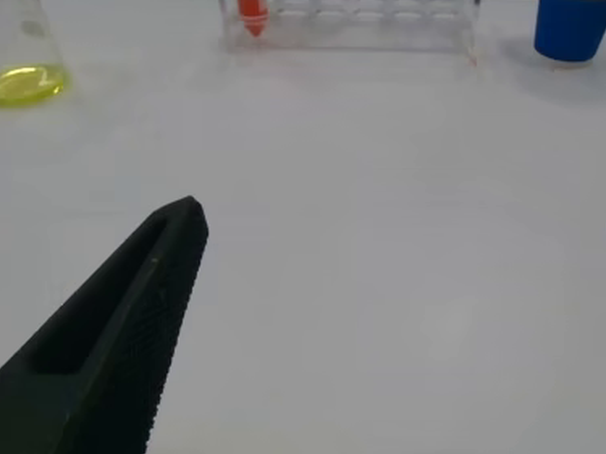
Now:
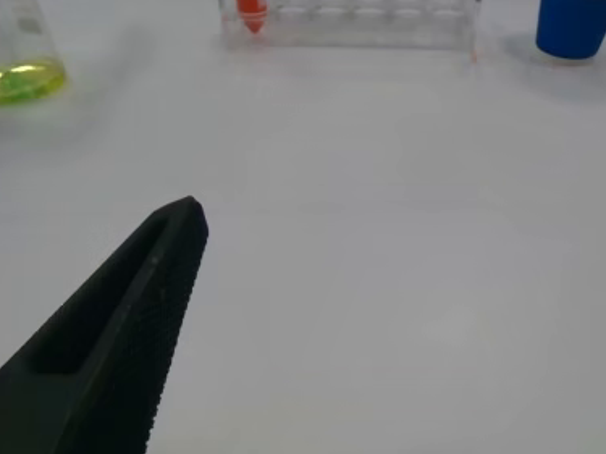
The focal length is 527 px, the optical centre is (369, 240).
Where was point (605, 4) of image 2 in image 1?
[602, 7]
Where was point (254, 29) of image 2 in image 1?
[255, 33]
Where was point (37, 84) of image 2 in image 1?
[41, 87]
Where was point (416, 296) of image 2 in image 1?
[415, 295]
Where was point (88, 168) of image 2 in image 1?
[91, 169]
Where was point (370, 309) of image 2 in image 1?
[371, 308]
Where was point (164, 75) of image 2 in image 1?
[166, 77]
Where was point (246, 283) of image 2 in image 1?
[248, 282]
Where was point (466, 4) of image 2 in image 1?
[465, 7]
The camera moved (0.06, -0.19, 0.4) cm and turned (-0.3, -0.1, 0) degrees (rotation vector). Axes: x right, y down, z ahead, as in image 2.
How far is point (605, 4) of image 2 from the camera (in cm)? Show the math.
In image 1: (602, 7)
Lens distortion: small
Without the rotation = (602, 7) rotated by (0.3, 0.1, 0) degrees = (604, 4)
Shift in x = 604 - 605 = -1 px, too small to triangulate
Estimated depth ~ 44.3 cm
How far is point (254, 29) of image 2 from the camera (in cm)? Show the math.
In image 1: (255, 33)
Lens distortion: small
Without the rotation = (255, 33) rotated by (0.3, 0.1, 0) degrees = (256, 30)
Shift in x = 256 - 254 = 2 px, too small to triangulate
Estimated depth ~ 50.4 cm
